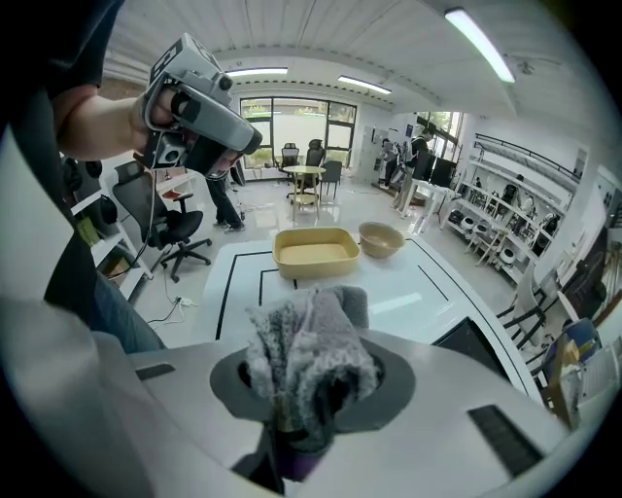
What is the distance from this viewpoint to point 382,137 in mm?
3732

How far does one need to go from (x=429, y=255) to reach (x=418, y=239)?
81 mm

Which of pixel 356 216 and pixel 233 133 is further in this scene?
pixel 356 216

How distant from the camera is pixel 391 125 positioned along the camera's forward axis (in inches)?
147.98

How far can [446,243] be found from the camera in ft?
6.75

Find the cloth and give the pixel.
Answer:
[308, 362]

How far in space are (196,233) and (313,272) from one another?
2.38 metres

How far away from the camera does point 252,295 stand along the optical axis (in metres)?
0.24

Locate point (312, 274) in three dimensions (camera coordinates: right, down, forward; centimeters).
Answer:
(-0.2, 4.4, 27.3)

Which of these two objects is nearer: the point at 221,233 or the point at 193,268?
the point at 193,268

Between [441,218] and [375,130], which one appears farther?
[375,130]

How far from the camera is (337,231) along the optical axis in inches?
14.09

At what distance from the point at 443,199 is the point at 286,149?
4.26 metres

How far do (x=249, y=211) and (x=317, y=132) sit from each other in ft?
11.99

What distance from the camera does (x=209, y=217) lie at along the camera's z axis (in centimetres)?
227.3

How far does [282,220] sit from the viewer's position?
2293 mm

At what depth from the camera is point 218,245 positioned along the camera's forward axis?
1678 millimetres

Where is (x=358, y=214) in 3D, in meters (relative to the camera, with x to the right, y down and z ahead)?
(0.830, -0.688, 2.621)
